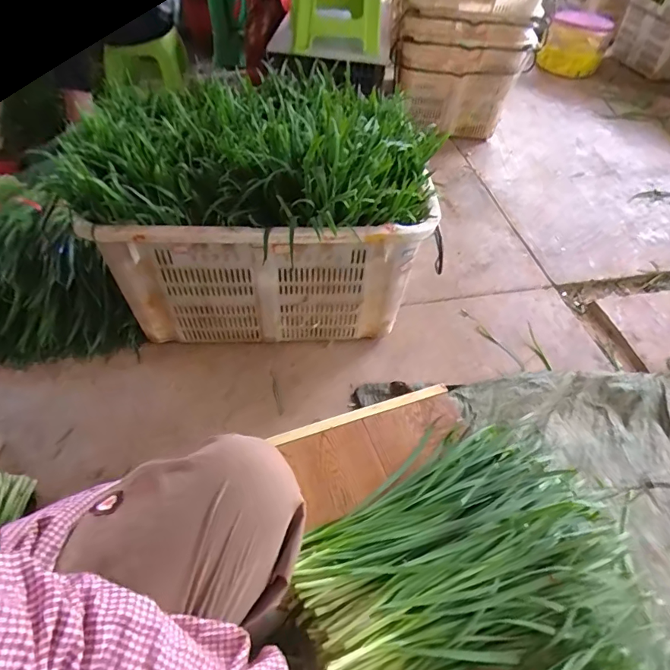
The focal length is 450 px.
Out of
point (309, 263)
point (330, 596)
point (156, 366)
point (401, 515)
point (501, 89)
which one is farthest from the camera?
point (501, 89)

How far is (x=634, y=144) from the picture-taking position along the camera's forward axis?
1.754 meters

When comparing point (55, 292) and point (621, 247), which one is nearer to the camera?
point (55, 292)

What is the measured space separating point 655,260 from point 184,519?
1486 mm

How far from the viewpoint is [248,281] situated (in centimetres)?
88.4

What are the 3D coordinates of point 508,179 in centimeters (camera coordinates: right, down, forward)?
(58.3, -52.2, 151.6)

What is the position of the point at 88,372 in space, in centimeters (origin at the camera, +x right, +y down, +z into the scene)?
(-53.4, 8.1, 97.8)

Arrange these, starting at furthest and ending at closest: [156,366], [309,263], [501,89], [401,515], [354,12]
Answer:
[501,89], [354,12], [156,366], [309,263], [401,515]

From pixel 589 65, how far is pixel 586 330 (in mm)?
1571

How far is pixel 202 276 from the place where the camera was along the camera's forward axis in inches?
34.27

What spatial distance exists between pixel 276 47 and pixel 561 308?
41.21 inches

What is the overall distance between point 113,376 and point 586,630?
920mm

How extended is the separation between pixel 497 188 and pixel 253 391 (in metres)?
1.067

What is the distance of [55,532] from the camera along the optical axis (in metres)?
0.399

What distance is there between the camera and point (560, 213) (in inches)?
55.42

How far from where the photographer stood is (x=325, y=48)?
1287 mm

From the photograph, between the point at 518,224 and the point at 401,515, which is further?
the point at 518,224

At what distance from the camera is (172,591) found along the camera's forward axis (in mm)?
377

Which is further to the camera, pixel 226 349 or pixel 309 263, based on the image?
pixel 226 349

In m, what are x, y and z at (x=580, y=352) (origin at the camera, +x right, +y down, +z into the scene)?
(0.593, 0.043, 1.090)

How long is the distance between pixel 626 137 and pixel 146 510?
2116mm

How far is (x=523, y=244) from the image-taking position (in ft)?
4.319

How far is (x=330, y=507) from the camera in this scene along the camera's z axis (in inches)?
24.06
